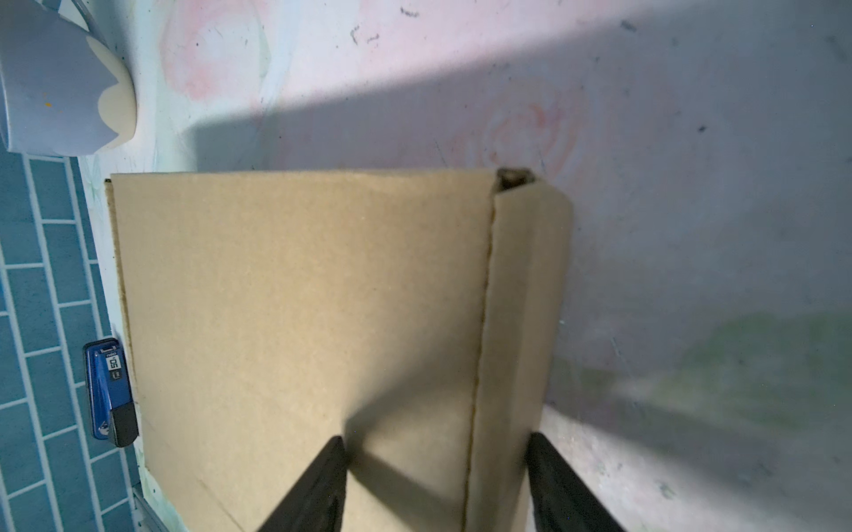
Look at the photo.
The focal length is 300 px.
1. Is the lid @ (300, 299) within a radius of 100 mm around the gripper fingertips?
Yes.
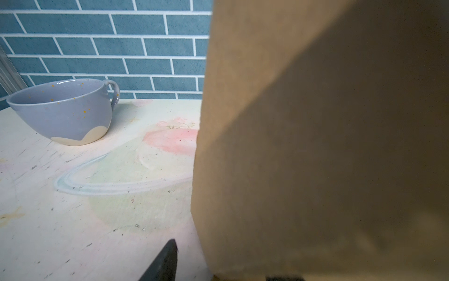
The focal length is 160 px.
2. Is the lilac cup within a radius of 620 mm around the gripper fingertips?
Yes.
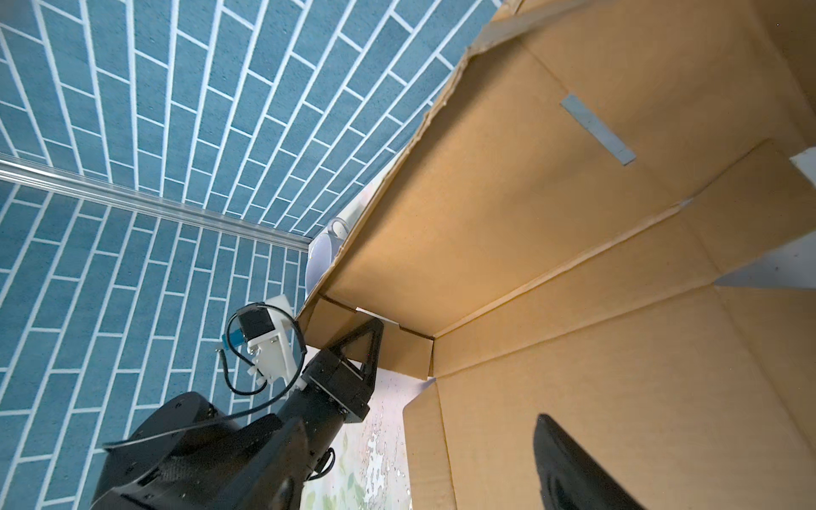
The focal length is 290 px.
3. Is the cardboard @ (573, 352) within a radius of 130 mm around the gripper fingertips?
No.
